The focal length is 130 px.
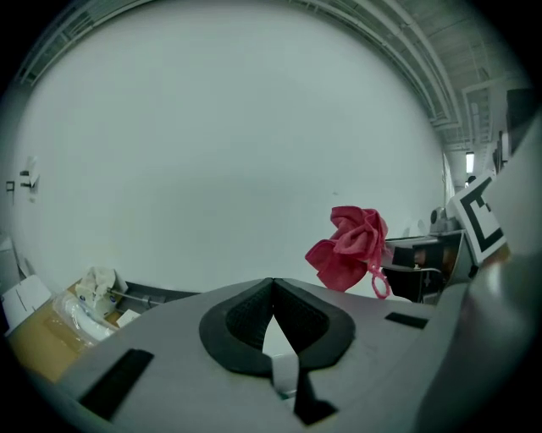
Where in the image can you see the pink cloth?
[349, 248]

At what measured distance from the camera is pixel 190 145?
28.3 cm

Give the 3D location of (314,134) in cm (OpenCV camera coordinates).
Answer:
(14.1, -26.9, 36.7)

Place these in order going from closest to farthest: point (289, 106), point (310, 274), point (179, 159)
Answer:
1. point (179, 159)
2. point (289, 106)
3. point (310, 274)

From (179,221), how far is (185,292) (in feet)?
0.73

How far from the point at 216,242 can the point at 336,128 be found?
55.7 cm

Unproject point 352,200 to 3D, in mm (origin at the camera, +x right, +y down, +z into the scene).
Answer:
(307, -56, 437)

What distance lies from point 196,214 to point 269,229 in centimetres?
20.6

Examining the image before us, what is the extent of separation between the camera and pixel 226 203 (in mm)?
328

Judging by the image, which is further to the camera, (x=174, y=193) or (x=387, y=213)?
(x=387, y=213)

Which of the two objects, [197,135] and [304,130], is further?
[304,130]

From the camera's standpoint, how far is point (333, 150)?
392 millimetres

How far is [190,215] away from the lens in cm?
30.8

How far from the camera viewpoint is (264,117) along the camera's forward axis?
32.3 centimetres

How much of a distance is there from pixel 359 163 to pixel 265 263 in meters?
0.51

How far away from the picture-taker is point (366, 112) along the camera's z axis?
1.376 feet

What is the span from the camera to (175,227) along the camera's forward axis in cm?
30.0

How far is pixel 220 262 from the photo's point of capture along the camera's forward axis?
13.48 inches
